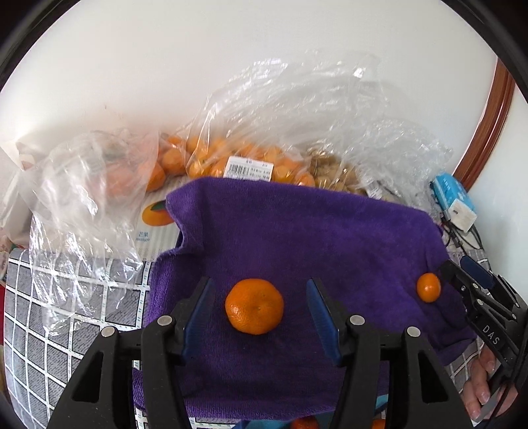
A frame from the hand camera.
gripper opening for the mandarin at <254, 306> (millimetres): 42
